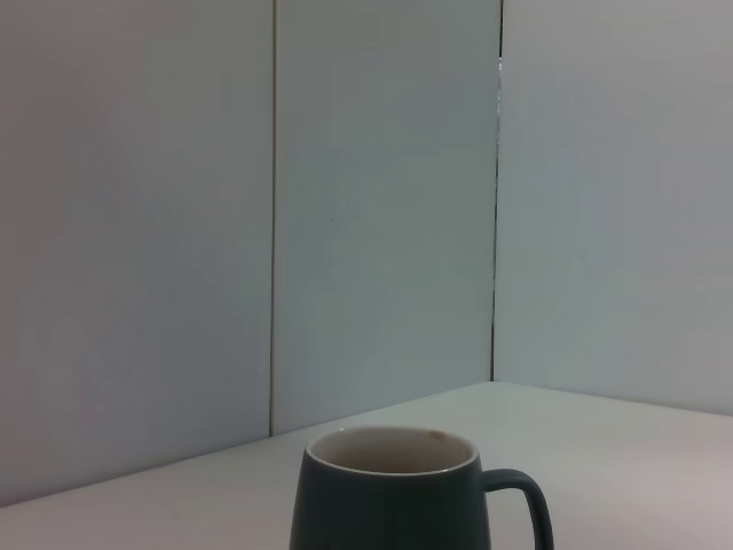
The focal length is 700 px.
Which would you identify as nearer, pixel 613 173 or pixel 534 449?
pixel 534 449

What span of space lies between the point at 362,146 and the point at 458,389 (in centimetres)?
35.7

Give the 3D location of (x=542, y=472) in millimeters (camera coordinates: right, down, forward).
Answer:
(148, 158, 568)

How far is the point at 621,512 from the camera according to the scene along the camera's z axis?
1.579ft

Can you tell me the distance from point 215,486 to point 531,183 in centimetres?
56.2

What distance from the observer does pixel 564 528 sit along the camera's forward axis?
0.45m

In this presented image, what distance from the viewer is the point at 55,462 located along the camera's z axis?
20.04 inches

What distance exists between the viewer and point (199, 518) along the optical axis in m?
0.47

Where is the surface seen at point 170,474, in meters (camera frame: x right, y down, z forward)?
(-0.149, 0.156, 0.555)

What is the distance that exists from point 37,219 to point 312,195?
259 mm

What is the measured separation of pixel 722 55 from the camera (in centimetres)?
74.2

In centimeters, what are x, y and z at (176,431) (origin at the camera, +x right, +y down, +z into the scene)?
(-15.1, 12.8, 58.3)

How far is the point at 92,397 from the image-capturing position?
52.4 centimetres

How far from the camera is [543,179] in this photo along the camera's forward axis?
880 mm

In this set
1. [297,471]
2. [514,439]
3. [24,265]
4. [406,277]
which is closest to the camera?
[24,265]

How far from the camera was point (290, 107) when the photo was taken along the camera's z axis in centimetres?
63.7

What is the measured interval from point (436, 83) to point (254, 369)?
390 millimetres

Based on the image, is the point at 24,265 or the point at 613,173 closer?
the point at 24,265

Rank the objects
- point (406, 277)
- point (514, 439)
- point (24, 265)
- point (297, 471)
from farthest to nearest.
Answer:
point (406, 277) → point (514, 439) → point (297, 471) → point (24, 265)

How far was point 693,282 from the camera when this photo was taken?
2.572ft

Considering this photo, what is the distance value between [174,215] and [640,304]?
55.1 centimetres

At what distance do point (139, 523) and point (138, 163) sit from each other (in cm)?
25.8
